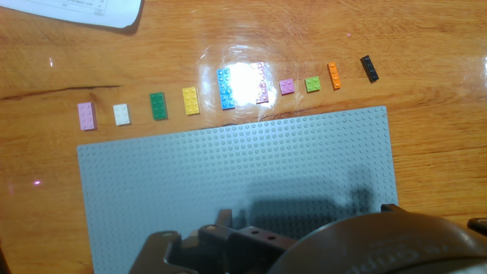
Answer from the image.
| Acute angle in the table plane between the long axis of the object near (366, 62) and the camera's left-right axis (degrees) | 65 |
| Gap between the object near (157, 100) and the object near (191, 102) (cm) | 2.3 |
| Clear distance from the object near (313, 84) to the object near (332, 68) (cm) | 1.4 |
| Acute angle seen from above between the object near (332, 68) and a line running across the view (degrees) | 74 |
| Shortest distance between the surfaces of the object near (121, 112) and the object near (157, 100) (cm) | 2.8 |
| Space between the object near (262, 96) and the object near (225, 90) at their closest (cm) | 2.7 |
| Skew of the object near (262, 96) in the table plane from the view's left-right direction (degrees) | 82 |
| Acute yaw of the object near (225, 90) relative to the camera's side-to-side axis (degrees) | 80 |
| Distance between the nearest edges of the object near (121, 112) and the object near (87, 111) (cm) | 2.4 |
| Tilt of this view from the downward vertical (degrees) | 1 |
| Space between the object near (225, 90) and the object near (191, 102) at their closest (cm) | 2.7 |
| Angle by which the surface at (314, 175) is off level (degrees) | 1 |
